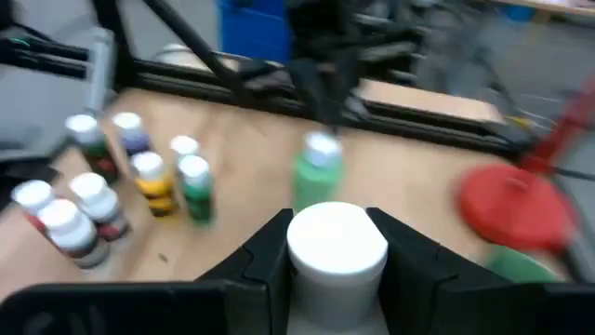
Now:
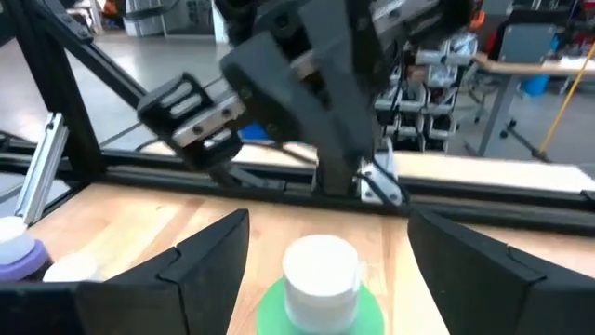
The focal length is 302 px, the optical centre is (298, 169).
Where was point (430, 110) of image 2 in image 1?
[411, 32]
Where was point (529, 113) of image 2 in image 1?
[505, 40]
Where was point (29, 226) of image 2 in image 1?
[97, 119]
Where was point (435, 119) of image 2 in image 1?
[413, 41]
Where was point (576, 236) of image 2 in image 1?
[469, 150]
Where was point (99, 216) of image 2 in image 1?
[146, 114]
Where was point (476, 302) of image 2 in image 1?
on the gripper
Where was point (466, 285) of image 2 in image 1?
on the gripper
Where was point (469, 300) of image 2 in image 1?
on the gripper
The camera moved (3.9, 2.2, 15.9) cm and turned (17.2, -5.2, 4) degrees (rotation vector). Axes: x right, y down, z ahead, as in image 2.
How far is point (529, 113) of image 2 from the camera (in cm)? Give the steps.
Same point in image 1: (505, 40)
Lens distortion: small
With the camera's turn undone = (505, 40) rotated by (-17.2, 5.2, -4) degrees = (521, 118)
Shift in x = 521 - 529 = -8 px, too small to triangulate
Depth by eye ~ 305.0 cm
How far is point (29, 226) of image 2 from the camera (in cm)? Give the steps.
Same point in image 1: (97, 119)
Lens distortion: small
With the camera's turn undone = (97, 119) rotated by (-17.2, 5.2, -4) degrees = (134, 223)
Shift in x = 134 - 29 = 105 px
Pixels from centre = 134 - 298 = -164 px
Depth = (focal length * move right - pixels from centre * move ahead) / shift = (302 * 3.9 - (-164) * 15.9) / 105 = (1177.8 - (-2607.6)) / 105 = 3785.4 / 105 = 36.1 cm
